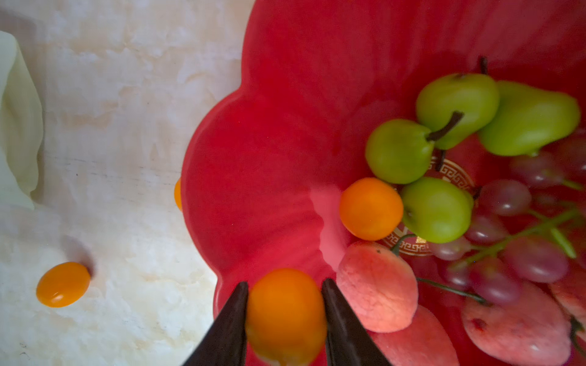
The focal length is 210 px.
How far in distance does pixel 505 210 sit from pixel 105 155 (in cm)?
26.4

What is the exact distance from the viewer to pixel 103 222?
7.05 inches

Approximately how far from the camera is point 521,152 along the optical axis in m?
0.09

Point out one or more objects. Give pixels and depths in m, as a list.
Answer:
- orange ball (285, 316): 0.076 m
- fruit bowl (269, 127): 0.104 m

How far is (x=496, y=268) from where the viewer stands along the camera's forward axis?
0.10m

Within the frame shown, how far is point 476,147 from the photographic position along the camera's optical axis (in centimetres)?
11.5

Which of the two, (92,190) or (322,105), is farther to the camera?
(92,190)

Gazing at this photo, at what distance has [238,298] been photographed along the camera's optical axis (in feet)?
0.27

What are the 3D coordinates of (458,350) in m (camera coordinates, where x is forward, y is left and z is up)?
(0.122, -0.103, -0.098)

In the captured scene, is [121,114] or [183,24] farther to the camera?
[121,114]

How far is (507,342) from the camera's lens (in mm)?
95

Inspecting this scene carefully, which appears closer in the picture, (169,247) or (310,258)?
(310,258)

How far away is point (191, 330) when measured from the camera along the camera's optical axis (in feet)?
0.60

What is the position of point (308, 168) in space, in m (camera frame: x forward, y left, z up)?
(0.130, -0.015, 0.004)

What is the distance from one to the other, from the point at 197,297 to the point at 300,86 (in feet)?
0.58

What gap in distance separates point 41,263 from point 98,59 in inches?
7.88

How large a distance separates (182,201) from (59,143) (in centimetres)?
16.2

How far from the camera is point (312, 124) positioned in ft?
0.38
